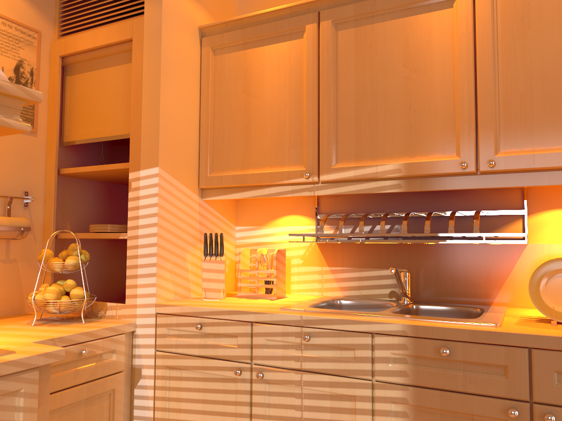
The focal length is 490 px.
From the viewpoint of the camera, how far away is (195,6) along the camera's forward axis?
226cm

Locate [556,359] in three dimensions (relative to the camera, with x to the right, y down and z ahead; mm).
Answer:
(750, 407, 1323)

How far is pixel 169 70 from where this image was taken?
208cm

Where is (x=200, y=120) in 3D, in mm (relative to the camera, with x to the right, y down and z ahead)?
(-373, -416, 2258)

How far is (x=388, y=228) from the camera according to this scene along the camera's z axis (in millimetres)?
2161

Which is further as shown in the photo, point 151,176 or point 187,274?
point 187,274

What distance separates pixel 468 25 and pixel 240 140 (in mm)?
1012

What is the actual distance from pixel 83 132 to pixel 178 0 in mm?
760

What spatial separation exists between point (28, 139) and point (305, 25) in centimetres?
136

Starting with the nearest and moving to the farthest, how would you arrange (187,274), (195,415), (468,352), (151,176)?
(468,352) → (195,415) → (151,176) → (187,274)

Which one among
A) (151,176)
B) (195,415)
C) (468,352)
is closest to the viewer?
(468,352)

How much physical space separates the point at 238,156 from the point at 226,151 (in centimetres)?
7

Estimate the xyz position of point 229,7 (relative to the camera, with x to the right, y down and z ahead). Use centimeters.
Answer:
(-27, -105, 252)

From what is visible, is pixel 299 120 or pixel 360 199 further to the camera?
pixel 360 199

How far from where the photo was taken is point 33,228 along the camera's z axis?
7.44 feet

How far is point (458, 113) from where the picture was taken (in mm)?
1741

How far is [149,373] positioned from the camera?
77.4 inches

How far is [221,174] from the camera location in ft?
7.20

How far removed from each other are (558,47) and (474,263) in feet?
2.81

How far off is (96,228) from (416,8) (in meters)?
1.64

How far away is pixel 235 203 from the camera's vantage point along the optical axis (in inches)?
99.4

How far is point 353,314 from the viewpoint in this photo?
1.66 metres

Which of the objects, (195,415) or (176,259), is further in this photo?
(176,259)
